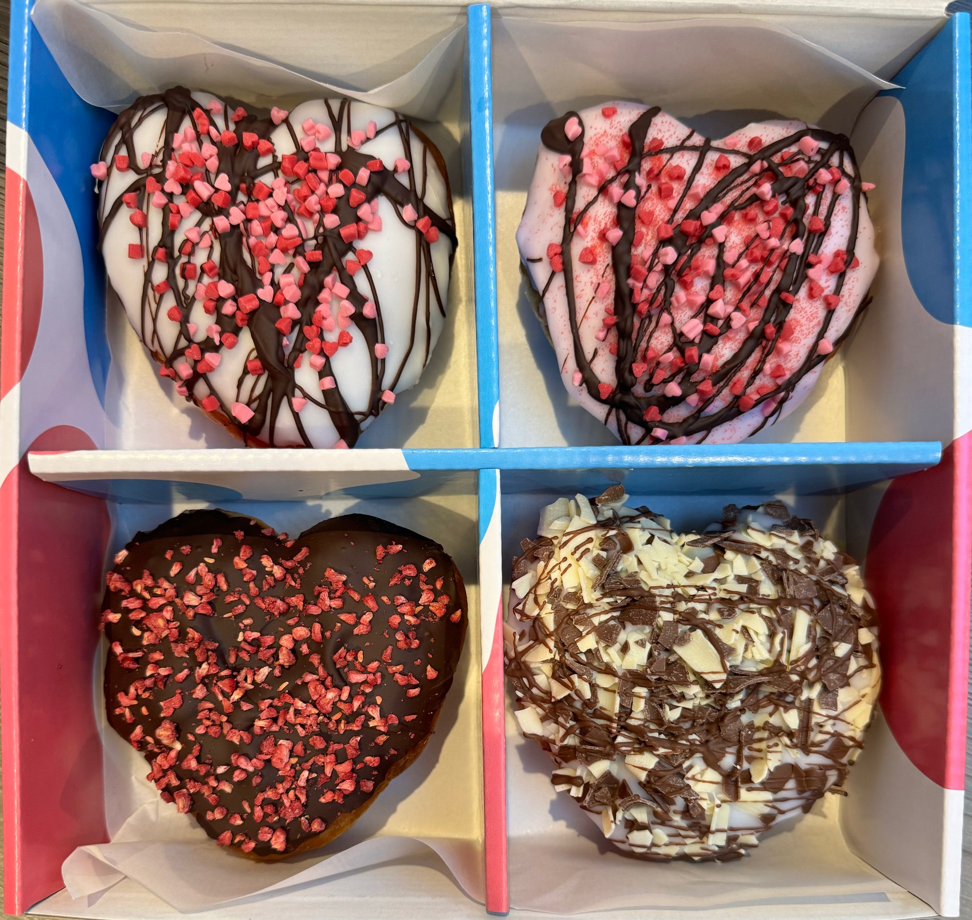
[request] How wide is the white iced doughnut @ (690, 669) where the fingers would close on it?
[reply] 96 millimetres
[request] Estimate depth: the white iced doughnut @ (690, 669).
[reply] 237 millimetres
